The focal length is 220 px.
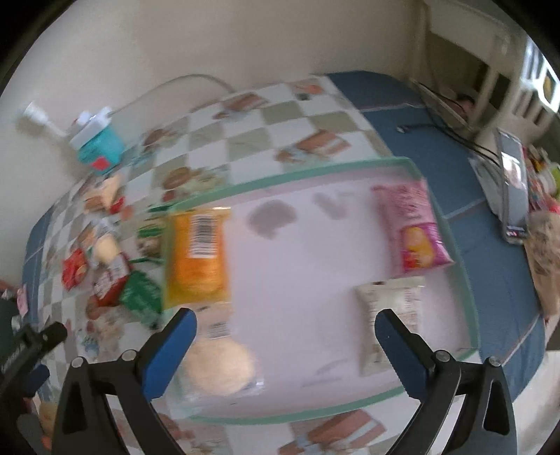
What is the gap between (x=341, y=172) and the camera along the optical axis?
0.226 metres

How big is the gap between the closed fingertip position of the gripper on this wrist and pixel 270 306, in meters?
0.073

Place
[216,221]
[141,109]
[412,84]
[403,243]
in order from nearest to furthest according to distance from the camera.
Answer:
[403,243], [216,221], [141,109], [412,84]

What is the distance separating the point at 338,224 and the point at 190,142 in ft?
0.913

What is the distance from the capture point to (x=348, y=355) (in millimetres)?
172

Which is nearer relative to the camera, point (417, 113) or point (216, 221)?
point (216, 221)

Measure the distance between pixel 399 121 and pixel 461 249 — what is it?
227 millimetres

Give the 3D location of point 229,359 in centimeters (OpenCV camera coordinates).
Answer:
(-4.3, 8.9, 14.9)

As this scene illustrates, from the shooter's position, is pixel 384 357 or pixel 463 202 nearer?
pixel 384 357

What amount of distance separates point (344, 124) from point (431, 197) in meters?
0.175

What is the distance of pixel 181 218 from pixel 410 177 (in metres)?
0.261

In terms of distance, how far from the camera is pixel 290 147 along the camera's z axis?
27.1 centimetres

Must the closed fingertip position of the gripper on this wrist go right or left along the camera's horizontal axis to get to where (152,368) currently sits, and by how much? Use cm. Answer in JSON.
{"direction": "left", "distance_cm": 5.0}

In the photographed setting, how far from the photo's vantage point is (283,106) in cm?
31.3

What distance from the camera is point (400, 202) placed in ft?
0.598

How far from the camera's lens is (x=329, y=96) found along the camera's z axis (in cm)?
31.3

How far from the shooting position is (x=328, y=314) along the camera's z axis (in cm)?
18.8

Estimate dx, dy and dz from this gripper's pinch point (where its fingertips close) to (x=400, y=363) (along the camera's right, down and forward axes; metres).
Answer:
(0.049, 0.014, -0.056)

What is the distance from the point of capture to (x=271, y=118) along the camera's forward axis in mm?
302

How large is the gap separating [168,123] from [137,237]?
0.281 metres

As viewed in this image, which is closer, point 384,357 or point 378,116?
point 384,357

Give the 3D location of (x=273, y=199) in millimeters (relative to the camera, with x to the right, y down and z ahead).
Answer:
(-12, -54, 240)

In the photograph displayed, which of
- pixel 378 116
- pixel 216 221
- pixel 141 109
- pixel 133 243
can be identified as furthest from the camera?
pixel 141 109

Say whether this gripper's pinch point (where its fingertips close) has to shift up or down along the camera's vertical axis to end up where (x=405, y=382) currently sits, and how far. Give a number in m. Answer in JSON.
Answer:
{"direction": "down", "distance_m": 0.020}

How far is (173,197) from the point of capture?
266 mm

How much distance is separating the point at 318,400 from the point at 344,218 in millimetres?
184

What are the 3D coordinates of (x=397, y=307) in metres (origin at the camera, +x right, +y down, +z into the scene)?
(0.098, 0.052, 0.163)
